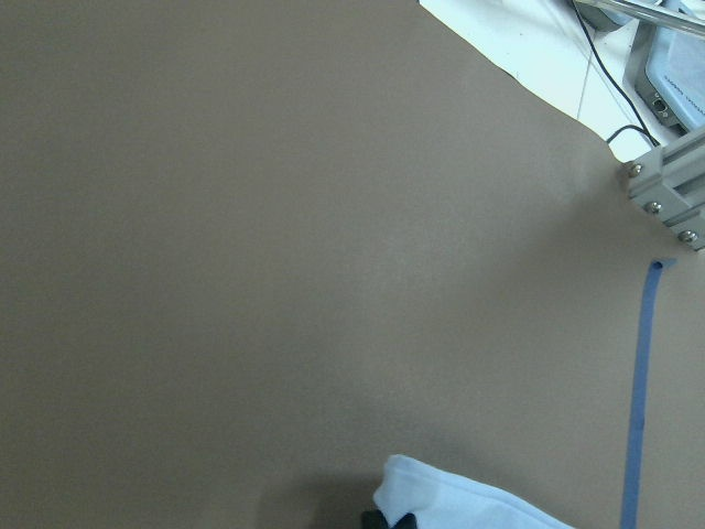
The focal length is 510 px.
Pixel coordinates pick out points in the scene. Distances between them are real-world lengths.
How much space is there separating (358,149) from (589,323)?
15.1 cm

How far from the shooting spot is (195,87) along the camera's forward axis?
8.39 inches

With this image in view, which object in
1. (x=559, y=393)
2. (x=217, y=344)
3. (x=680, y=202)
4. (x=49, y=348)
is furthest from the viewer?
(x=680, y=202)

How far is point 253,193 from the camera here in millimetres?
207

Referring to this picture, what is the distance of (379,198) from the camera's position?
0.236 meters

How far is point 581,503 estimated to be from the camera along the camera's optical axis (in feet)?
0.738

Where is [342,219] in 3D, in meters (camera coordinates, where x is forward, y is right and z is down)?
(0.222, -0.005, -0.021)

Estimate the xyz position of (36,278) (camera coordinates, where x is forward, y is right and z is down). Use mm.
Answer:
(162, -100, 3)

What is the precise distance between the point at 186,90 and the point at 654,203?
274 millimetres

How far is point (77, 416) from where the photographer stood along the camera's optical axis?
0.153 metres

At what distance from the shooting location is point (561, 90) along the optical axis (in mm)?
533

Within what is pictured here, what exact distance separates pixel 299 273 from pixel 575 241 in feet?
0.558

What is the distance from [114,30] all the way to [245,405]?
15.7 centimetres

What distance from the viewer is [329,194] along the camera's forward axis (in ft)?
0.735

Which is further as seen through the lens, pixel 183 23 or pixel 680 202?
pixel 680 202

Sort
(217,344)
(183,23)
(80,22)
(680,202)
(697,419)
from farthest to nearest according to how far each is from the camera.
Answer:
(680,202)
(697,419)
(183,23)
(80,22)
(217,344)

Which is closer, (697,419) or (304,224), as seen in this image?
(304,224)

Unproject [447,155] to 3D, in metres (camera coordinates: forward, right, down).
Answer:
(0.266, 0.049, -0.058)

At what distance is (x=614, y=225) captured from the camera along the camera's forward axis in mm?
308

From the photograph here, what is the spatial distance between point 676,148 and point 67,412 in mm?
334

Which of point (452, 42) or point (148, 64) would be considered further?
point (452, 42)

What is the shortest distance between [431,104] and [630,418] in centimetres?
19.2

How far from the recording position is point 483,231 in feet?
0.846
